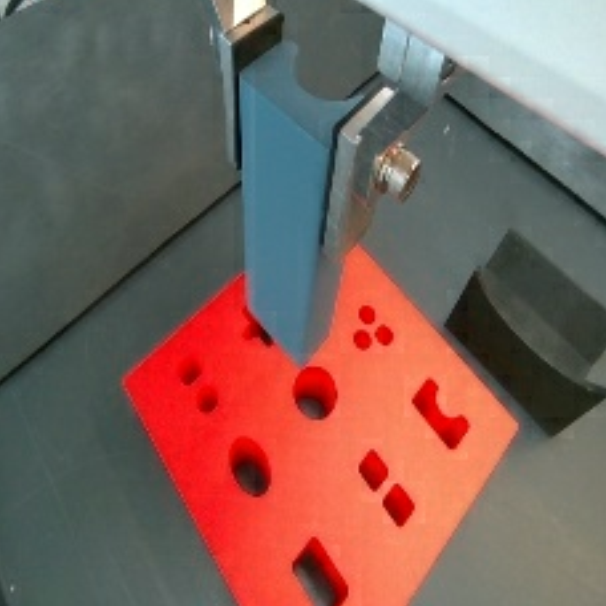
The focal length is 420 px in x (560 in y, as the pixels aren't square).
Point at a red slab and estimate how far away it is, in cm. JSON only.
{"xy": [365, 495], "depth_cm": 30.1}
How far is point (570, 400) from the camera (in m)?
0.341
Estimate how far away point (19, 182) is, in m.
0.366
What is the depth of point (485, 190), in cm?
50.4
